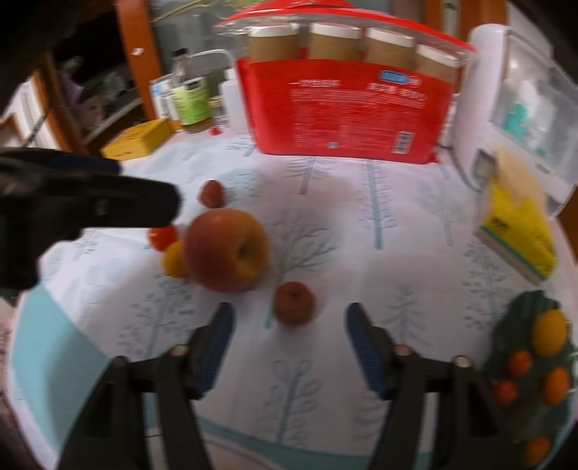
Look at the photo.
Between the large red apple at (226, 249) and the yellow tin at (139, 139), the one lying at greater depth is the yellow tin.
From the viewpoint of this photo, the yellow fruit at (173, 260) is 0.179 meters away.
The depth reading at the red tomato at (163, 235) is 0.202 meters.
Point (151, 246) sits 0.224 meters from the camera.
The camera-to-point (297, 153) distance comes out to 0.298 meters.
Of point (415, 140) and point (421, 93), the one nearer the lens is point (421, 93).
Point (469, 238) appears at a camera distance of 0.200 meters.
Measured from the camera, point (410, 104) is 0.198 meters away.
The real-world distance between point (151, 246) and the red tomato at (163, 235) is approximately 0.040 meters.
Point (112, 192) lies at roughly 0.052 meters from the camera.
